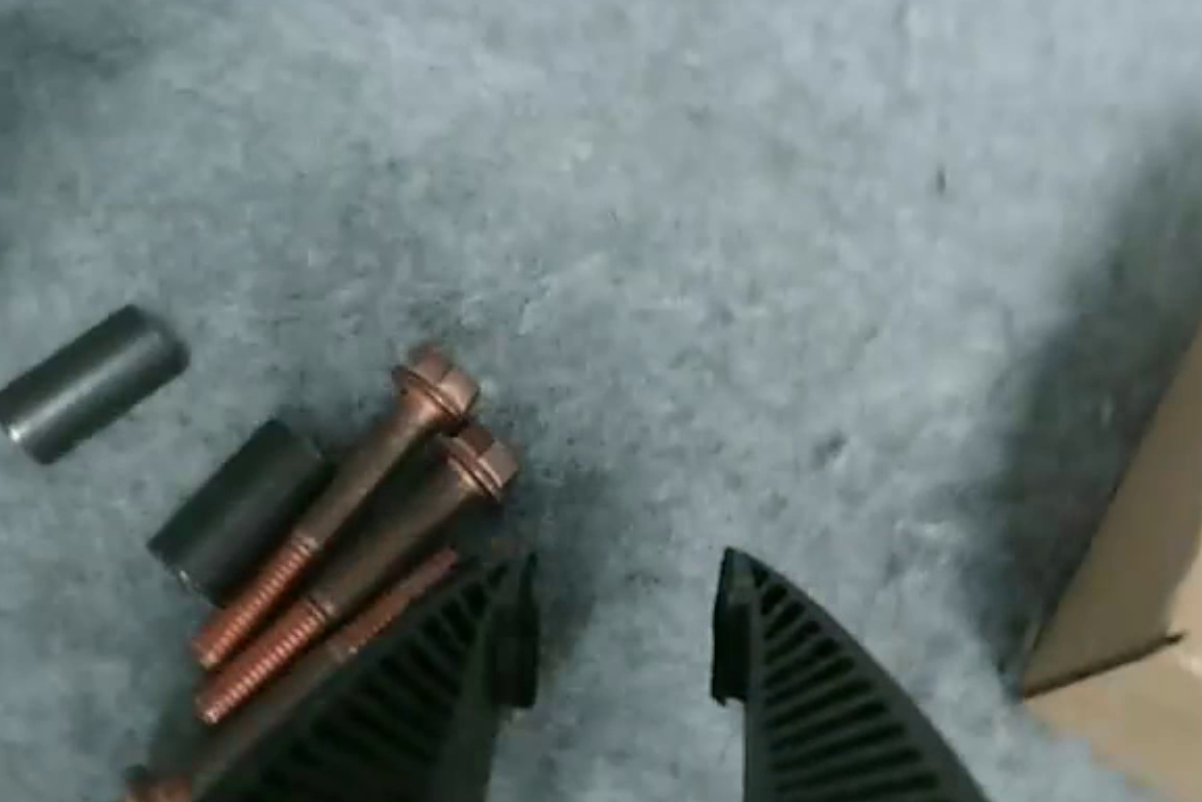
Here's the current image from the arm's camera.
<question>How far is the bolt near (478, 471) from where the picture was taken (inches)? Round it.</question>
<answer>It's roughly 7 in from the lens.</answer>
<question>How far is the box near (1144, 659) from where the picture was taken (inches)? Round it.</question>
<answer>It's roughly 5 in from the lens.</answer>
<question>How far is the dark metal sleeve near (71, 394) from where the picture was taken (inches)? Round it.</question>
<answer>It's roughly 7 in from the lens.</answer>
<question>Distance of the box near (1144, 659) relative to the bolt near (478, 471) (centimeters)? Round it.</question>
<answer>That's roughly 11 cm.</answer>
